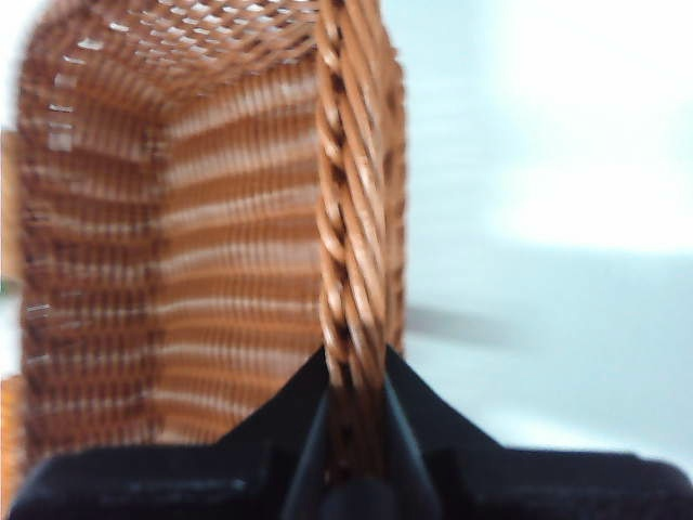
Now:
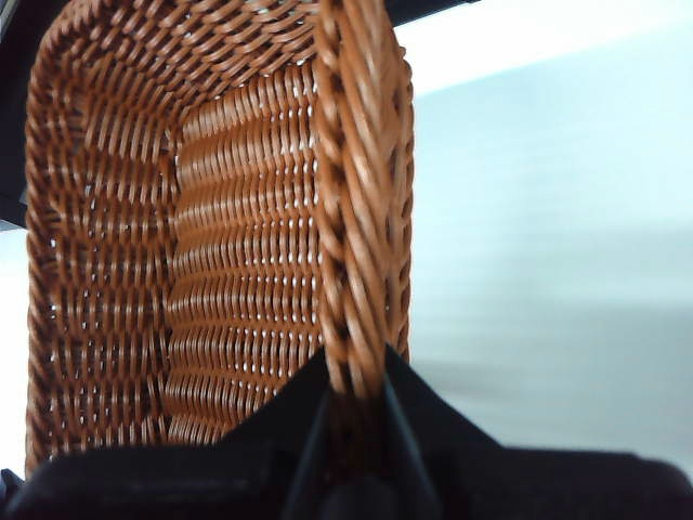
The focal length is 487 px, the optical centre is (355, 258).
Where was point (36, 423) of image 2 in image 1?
moved
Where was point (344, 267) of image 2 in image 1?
moved
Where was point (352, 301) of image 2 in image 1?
moved
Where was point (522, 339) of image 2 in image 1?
hidden
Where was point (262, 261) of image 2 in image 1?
moved
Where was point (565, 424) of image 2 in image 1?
hidden
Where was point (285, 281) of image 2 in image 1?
moved
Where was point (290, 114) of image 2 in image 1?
moved
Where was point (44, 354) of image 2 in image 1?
moved
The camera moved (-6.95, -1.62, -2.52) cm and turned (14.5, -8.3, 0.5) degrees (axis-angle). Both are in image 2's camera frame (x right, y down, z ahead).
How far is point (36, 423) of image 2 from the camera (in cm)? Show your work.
In image 1: it moved, so can't triangulate
Estimated depth ≈ 21.1 cm
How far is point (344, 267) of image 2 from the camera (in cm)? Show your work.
In image 1: it moved, so can't triangulate
Estimated depth ≈ 10.8 cm
